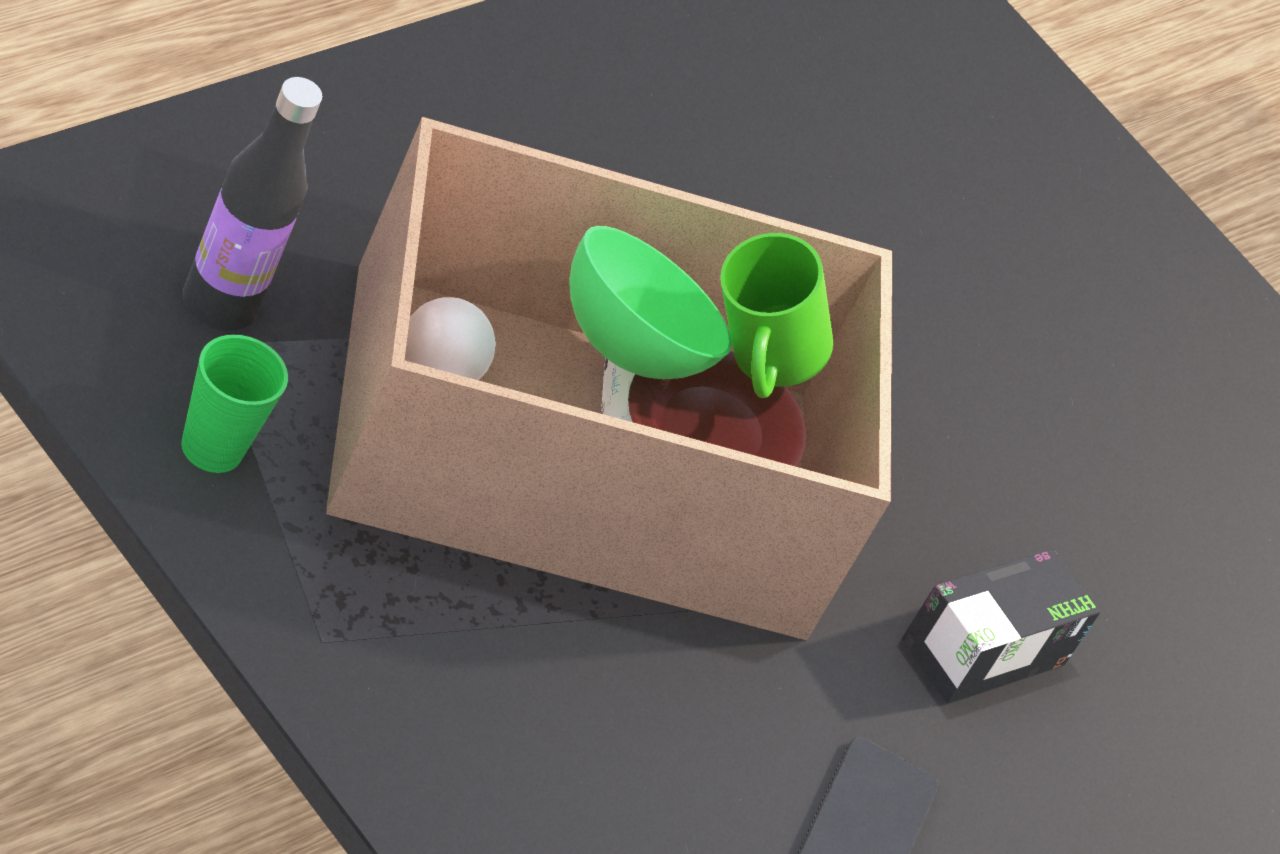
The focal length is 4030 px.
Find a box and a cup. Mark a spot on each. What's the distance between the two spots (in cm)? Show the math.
Box: pixel (1000, 625), depth: about 303.5 cm
Cup: pixel (231, 400), depth: about 289.2 cm
Difference in the image plane: about 58.9 cm
Depth difference = 303.5 - 289.2 = 14.3 cm
Straight-line distance = sqrt(difference in the image plane^2 + depth difference^2) = sqrt(58.9^2 + 14.3^2) = 60.6 cm
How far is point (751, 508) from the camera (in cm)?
294.8
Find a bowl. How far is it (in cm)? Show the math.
Position in the image: (643, 308)
Edge pixels: (578, 248), (701, 371)
Size in pixels = sqrt((701 - 578)^2 + (371 - 248)^2) = 174 px
True size: about 13.0 cm
Depth = focal length * true size / size in pixels = 4030 * 13.0 / 174 = 301.1 cm
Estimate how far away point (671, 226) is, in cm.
309.1
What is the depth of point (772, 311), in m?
3.069
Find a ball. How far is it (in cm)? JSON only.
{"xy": [451, 337], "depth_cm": 303.9}
